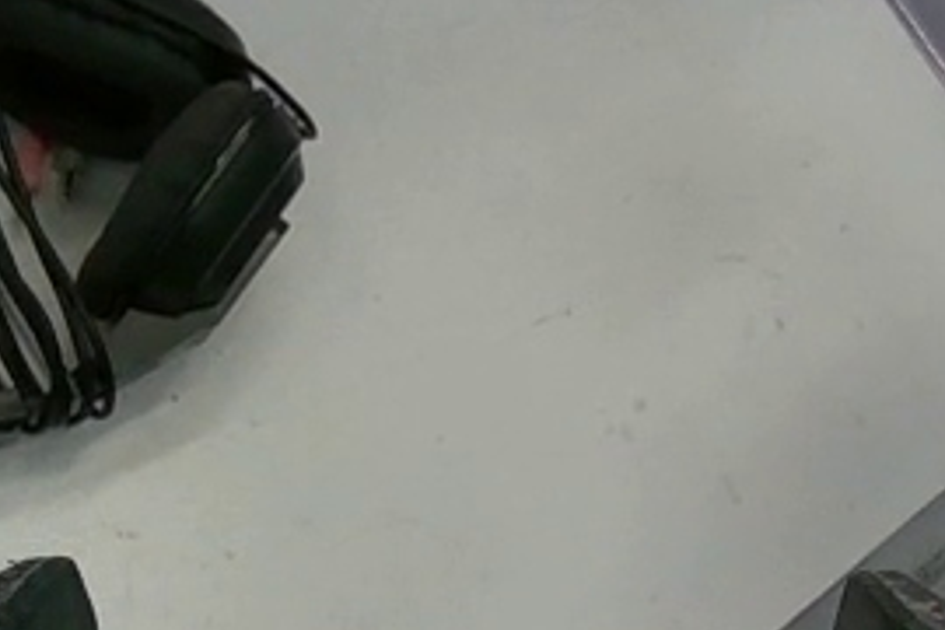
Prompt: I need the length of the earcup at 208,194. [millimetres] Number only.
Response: 77

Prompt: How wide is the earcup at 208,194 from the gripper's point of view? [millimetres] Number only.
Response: 44

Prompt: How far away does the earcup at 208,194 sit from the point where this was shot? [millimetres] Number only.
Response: 408

